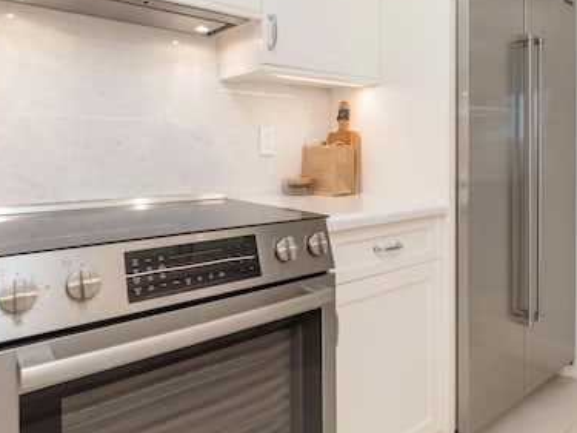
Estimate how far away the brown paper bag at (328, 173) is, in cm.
199.9
